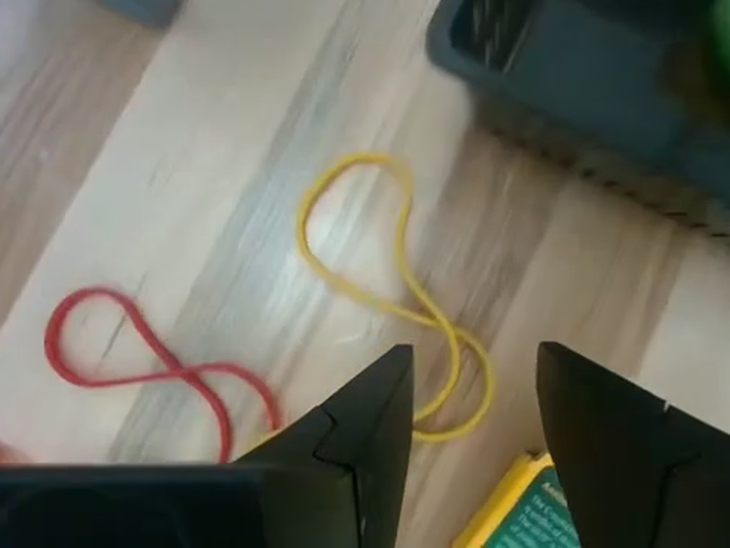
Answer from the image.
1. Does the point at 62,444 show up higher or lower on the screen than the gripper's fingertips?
lower
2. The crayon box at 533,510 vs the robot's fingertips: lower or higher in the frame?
lower
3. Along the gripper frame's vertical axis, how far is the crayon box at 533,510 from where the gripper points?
down: 5.0cm
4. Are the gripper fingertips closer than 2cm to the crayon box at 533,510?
no
